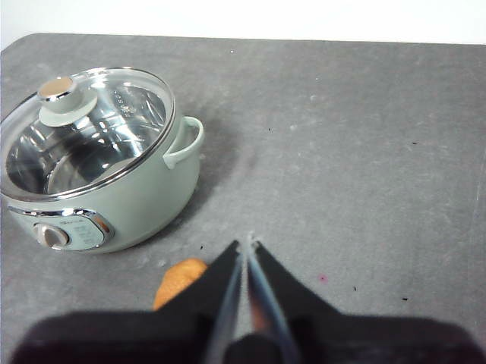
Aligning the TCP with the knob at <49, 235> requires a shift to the left.
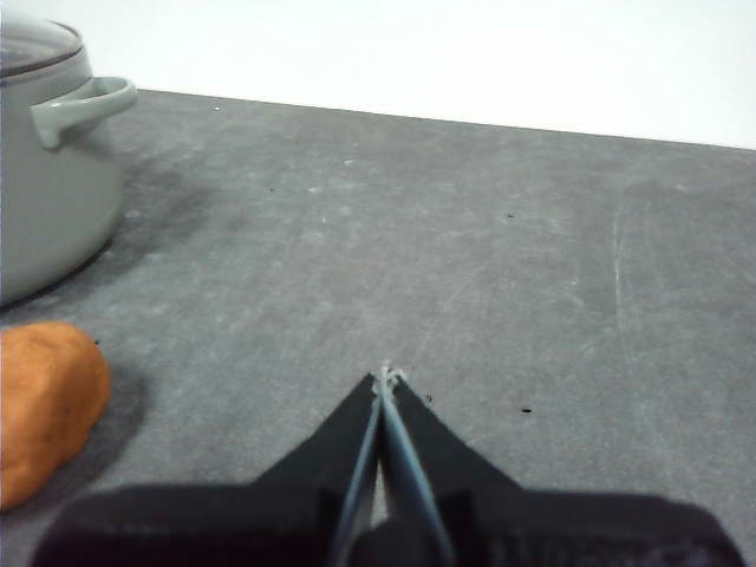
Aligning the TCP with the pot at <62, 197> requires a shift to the left.
